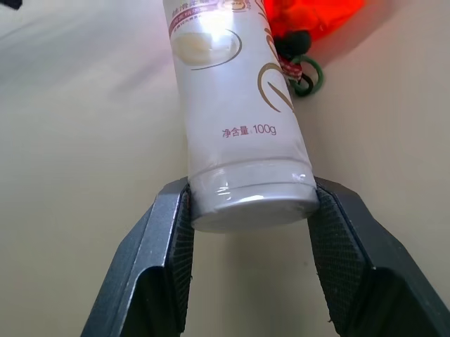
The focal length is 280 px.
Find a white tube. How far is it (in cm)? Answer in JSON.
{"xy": [252, 179], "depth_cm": 7.5}
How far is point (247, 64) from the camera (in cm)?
9.4
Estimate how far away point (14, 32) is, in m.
0.244
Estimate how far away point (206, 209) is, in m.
0.076
